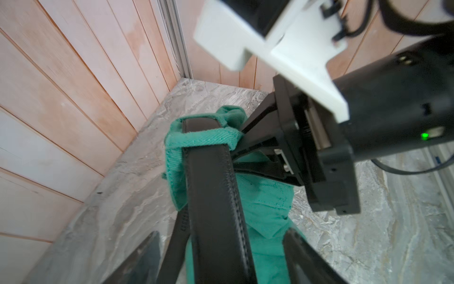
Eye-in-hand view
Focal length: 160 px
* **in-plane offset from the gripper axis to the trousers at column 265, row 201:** 45 mm right, 37 mm down.
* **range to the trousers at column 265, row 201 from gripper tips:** 85 mm.
